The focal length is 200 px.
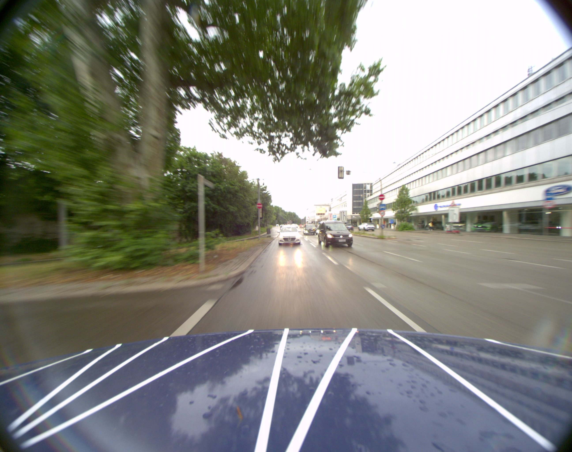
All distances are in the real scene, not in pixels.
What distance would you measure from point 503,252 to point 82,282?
1713 centimetres

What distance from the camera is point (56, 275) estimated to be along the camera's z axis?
282 inches

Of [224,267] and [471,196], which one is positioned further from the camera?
[471,196]

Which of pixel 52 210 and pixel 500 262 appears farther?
pixel 52 210

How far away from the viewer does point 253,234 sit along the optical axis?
1410 inches

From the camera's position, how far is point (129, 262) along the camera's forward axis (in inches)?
258

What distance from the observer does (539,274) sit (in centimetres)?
602

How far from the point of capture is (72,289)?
5.41 meters

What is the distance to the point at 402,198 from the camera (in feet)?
137

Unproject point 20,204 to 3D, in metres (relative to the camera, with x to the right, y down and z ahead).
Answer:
(-20.42, -1.84, 15.38)

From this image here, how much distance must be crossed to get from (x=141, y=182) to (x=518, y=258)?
15.0m

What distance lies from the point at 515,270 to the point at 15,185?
2567 cm

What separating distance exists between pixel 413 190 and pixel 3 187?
182 feet

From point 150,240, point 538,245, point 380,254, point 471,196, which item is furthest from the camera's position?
point 471,196

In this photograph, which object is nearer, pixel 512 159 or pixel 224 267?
pixel 224 267

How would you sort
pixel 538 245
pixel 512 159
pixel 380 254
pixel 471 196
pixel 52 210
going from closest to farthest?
pixel 380 254, pixel 538 245, pixel 52 210, pixel 512 159, pixel 471 196

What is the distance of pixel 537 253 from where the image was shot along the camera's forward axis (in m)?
9.73

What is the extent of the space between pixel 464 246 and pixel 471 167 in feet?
76.3

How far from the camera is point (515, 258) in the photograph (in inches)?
330

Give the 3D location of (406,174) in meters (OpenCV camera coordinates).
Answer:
(33.04, -14.90, 55.56)

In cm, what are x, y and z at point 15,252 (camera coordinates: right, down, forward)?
(-1780, 159, 1319)

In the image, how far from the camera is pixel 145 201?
7.32 meters

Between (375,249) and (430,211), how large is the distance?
3320 cm
